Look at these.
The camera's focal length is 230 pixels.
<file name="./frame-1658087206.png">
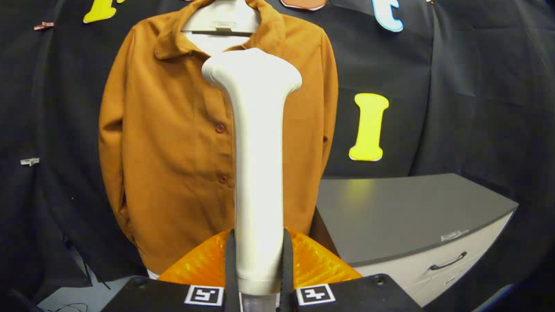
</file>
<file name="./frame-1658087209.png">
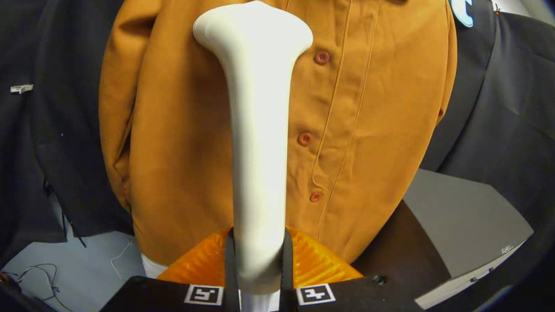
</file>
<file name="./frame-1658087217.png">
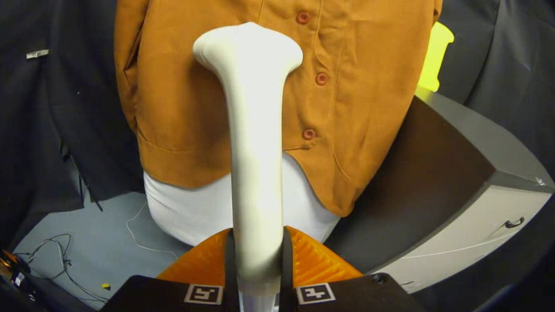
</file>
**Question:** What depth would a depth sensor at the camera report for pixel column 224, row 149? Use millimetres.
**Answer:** 296 millimeters.

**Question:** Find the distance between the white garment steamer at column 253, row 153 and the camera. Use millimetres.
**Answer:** 127 millimeters.

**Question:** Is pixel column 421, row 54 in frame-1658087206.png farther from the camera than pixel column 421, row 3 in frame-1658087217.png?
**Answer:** Yes.

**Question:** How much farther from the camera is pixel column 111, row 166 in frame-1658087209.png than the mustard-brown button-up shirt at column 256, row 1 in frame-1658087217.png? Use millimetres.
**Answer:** 60 millimeters.

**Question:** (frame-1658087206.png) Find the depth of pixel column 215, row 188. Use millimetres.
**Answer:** 388 millimeters.

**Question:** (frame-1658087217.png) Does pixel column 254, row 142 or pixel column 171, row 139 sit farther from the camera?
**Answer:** Pixel column 171, row 139.

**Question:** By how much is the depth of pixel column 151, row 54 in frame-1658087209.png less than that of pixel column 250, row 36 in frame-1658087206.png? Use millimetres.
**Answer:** 148 millimeters.

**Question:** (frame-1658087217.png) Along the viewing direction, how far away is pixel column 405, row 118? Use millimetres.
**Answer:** 267 millimeters.

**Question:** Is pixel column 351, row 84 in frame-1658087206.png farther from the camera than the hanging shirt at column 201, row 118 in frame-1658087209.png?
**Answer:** Yes.

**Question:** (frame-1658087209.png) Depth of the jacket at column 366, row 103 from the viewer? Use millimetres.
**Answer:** 232 millimeters.

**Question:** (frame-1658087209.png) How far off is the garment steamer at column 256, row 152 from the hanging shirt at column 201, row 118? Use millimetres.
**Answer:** 126 millimeters.

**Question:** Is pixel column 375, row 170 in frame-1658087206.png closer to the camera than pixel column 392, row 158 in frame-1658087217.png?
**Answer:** No.

